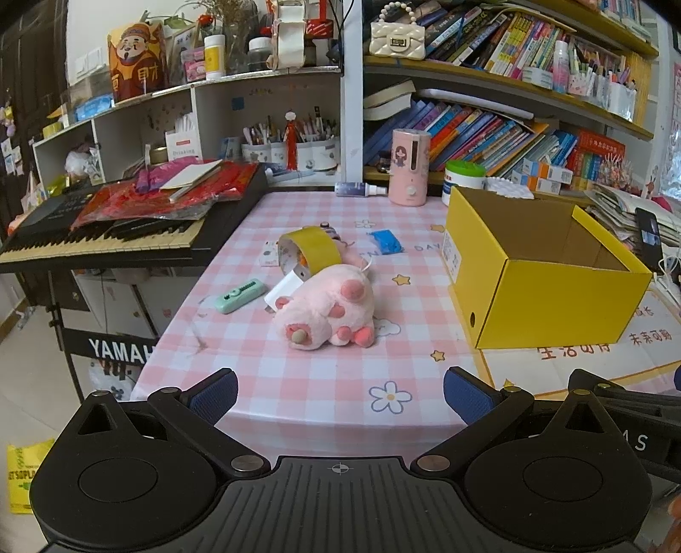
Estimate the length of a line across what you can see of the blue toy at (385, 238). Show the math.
True span ≈ 4.4 cm
Edge pixels: (381, 230), (393, 254)
Span in the image = √((393 - 381)² + (254 - 230)²) = 27 px
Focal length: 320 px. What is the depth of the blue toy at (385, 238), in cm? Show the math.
Distance = focal length × true span / span in the image = 320 × 4.4 / 27 = 52.1 cm
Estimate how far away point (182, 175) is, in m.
0.64
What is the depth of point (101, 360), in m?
0.86
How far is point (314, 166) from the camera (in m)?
0.85
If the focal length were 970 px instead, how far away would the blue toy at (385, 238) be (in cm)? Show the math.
Distance = focal length × true span / span in the image = 970 × 4.4 / 27 = 158.1 cm
